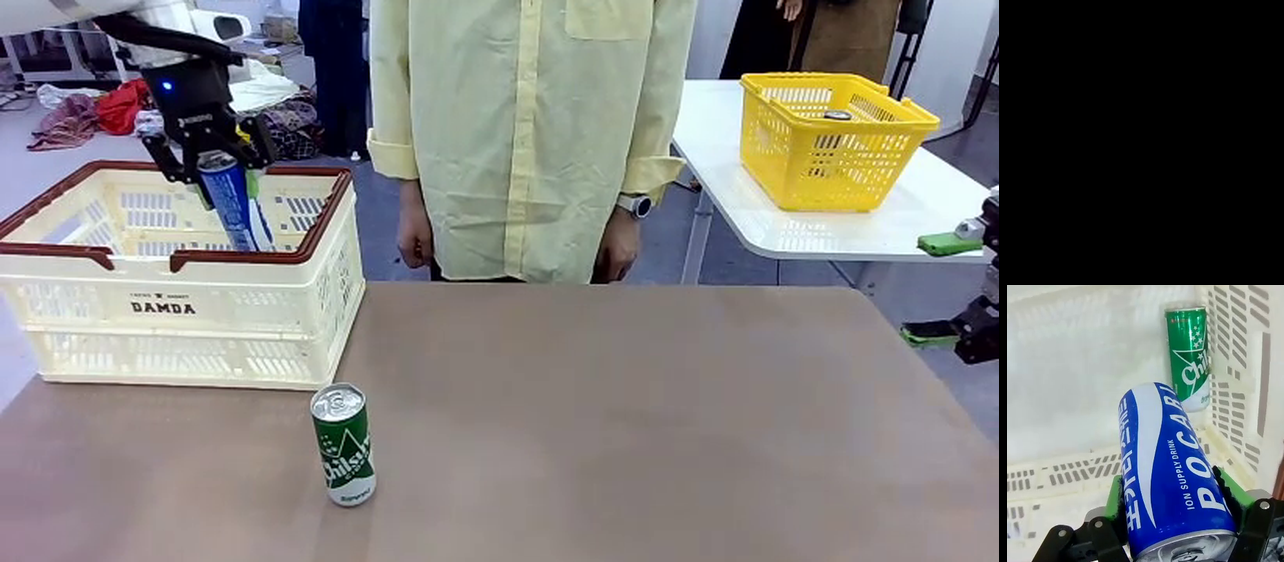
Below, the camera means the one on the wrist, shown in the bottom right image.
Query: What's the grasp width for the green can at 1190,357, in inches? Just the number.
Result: 1.9
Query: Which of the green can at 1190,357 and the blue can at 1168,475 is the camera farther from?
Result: green can
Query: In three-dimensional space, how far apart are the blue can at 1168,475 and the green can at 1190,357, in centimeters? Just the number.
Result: 20.9
